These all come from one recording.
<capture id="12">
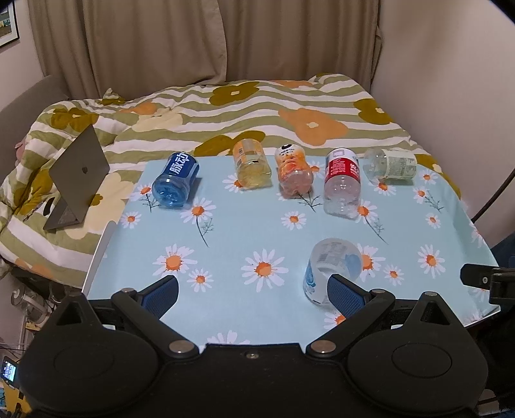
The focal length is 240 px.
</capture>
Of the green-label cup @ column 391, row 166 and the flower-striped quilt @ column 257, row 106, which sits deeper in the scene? flower-striped quilt
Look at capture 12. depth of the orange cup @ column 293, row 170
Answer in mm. 381
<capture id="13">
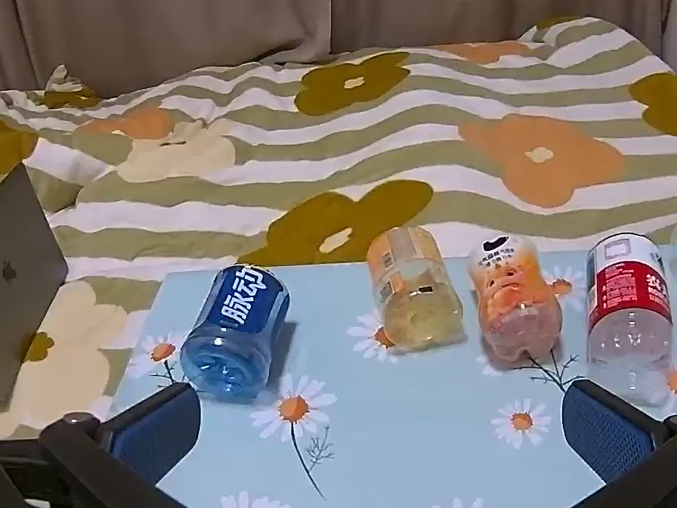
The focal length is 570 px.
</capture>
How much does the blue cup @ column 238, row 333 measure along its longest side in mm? 104
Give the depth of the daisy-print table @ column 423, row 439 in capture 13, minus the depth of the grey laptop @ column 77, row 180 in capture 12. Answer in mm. -237
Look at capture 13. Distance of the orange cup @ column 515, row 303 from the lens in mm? 381
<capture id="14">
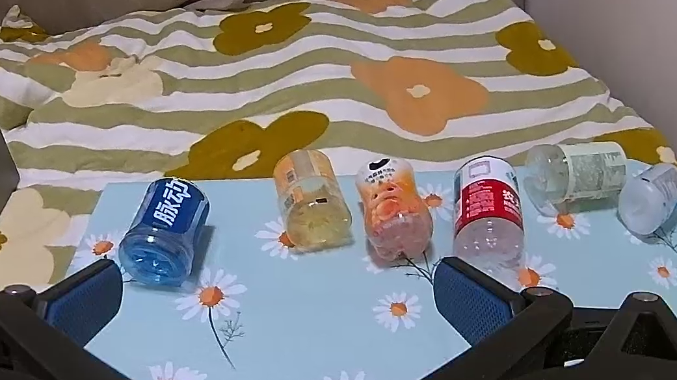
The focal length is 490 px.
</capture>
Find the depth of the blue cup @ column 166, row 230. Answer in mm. 399
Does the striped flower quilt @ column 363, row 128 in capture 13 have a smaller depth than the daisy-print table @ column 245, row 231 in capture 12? Nope
